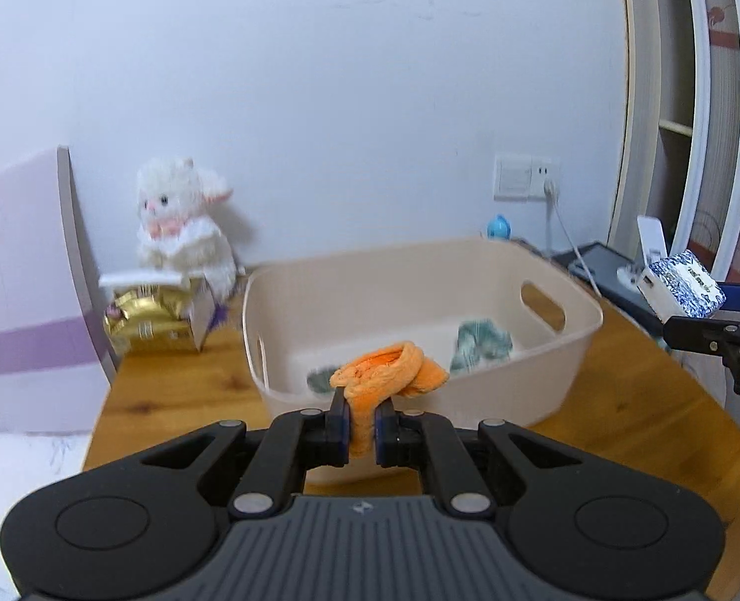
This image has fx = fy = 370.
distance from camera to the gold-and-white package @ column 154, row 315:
403 mm
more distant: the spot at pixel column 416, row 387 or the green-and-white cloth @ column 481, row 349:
the green-and-white cloth @ column 481, row 349
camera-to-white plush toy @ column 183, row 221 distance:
458 mm
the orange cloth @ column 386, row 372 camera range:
141 mm
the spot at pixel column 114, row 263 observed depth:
552 mm
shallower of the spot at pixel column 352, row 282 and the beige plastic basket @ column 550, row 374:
the beige plastic basket @ column 550, row 374
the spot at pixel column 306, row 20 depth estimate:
447 mm
